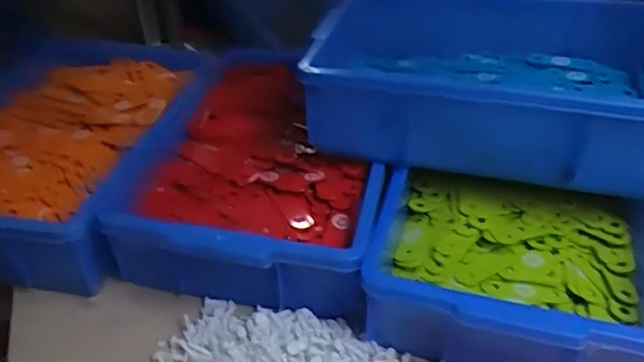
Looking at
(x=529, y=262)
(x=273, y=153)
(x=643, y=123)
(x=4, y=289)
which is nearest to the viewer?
(x=643, y=123)

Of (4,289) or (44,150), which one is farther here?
(4,289)

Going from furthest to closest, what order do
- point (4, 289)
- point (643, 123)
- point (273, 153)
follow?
point (4, 289) → point (273, 153) → point (643, 123)

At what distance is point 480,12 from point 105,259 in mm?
468

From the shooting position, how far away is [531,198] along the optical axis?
0.56 metres

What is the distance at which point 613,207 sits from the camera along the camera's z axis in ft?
1.77

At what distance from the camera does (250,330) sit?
0.49 m

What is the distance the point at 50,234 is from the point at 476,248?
38.0 cm

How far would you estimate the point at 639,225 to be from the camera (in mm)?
525

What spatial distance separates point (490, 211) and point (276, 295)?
22.9 cm

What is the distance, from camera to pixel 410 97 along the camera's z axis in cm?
48.0

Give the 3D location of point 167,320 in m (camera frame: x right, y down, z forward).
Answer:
(-0.141, 0.127, 0.518)

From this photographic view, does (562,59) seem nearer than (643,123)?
No

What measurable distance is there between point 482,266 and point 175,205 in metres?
0.30

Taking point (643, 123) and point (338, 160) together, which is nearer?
point (643, 123)

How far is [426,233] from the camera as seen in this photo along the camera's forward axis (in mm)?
555

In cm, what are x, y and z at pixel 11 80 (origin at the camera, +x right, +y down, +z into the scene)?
(-45.5, -14.7, 83.1)

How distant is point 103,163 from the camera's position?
22.85 inches

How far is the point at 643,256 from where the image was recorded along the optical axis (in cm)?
50.5

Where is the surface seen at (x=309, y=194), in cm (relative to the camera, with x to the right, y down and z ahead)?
(-1.2, 1.3, 55.2)

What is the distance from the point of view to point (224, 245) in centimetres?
46.8

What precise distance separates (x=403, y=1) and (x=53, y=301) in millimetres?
464

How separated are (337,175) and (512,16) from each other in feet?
0.91
